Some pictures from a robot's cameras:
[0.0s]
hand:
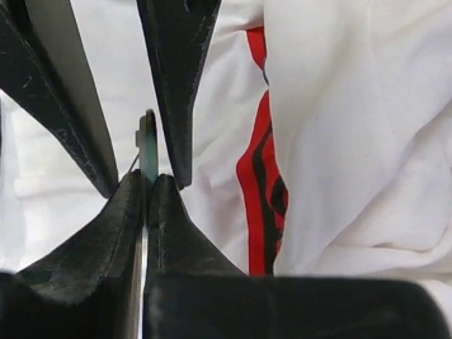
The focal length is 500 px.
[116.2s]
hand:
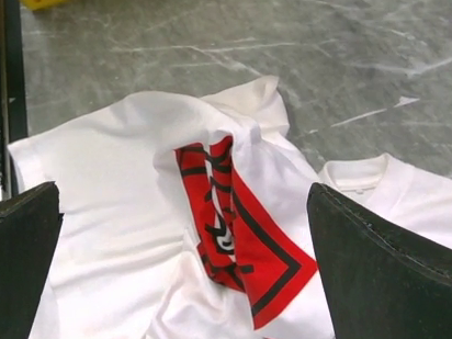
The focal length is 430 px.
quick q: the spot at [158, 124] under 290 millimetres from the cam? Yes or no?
No.

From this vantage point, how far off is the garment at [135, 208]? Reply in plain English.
The z-distance from the camera to the garment at [135, 208] is 440 millimetres.

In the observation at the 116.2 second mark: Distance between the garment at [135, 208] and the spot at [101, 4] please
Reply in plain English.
Taking depth into account, the garment at [135, 208] and the spot at [101, 4] are 312 millimetres apart.

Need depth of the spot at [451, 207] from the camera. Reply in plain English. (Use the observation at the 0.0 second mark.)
The camera's distance to the spot at [451, 207] comes out to 243 millimetres.

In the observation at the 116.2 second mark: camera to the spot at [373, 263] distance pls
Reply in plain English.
The distance from the camera to the spot at [373, 263] is 99 millimetres.

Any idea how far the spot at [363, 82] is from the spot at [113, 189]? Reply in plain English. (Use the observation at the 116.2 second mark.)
The distance of the spot at [363, 82] from the spot at [113, 189] is about 298 millimetres.

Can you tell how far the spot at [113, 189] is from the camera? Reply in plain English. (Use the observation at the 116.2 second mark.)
From where the picture was taken, the spot at [113, 189] is about 450 millimetres away.

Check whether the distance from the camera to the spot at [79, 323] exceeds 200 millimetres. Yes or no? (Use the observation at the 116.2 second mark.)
Yes.

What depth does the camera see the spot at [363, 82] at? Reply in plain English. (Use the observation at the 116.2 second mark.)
The spot at [363, 82] has a depth from the camera of 485 millimetres.

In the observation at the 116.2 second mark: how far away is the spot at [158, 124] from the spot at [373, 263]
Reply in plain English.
The direct distance between the spot at [373, 263] and the spot at [158, 124] works out to 367 millimetres.

